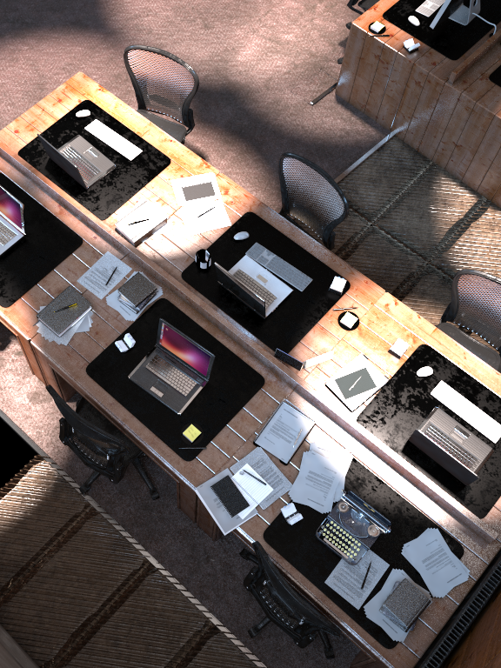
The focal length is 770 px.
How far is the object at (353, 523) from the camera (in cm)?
404.5
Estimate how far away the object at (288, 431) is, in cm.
434.0
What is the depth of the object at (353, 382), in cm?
447.6
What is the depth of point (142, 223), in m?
4.97
